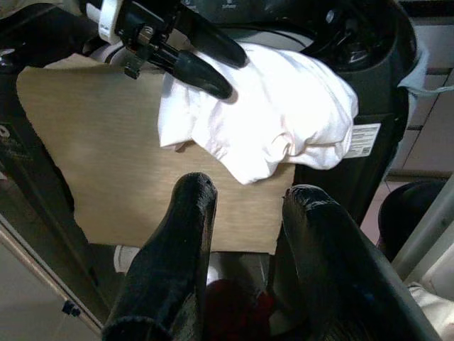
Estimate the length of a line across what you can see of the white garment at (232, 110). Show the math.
Real size ≈ 19.5 cm
Endpoints: (162, 97), (350, 133)
Size in pixels = √((350 - 162)² + (133 - 97)²) = 191 px
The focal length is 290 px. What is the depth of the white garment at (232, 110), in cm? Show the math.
Depth = focal length × real size / size in pixels = 290 × 19.5 / 191 = 29.6 cm
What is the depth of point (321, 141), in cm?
28.0
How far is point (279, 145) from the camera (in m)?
0.280
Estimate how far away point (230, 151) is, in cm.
29.0
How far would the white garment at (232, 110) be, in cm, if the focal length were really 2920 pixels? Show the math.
Depth = focal length × real size / size in pixels = 2920 × 19.5 / 191 = 298.1 cm
